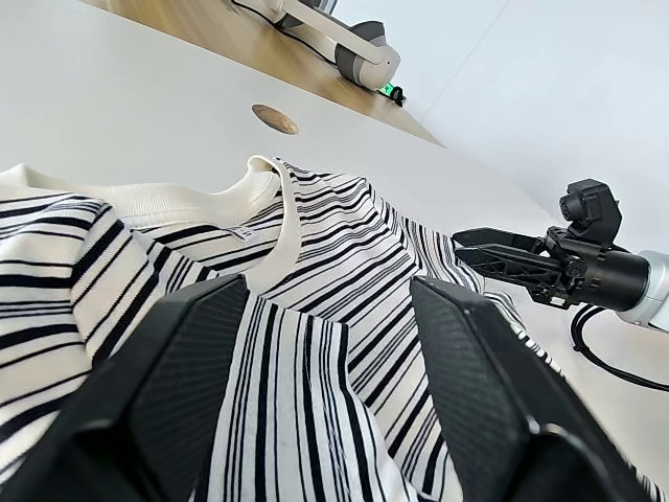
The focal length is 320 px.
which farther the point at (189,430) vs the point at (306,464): The point at (306,464).
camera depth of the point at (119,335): 11.1 cm.
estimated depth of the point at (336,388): 14.5 cm.
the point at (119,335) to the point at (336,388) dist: 8.9 cm.
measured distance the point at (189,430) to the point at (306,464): 6.7 cm.
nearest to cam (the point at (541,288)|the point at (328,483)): The point at (328,483).
